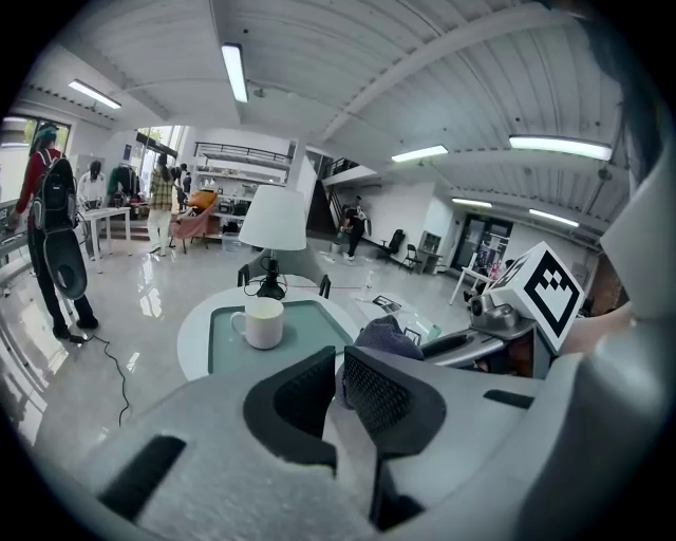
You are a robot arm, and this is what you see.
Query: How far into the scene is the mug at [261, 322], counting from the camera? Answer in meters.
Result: I'd estimate 0.298 m.
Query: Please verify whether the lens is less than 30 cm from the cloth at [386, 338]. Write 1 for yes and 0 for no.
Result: 1
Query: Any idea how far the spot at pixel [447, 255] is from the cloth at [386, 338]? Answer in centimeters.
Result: Around 629.8 cm.
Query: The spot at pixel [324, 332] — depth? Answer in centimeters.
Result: It's about 43.6 cm away.
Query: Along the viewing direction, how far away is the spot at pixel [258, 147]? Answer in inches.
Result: It's 138.3 in away.
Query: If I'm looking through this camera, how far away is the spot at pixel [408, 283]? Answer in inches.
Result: Looks like 131.2 in.
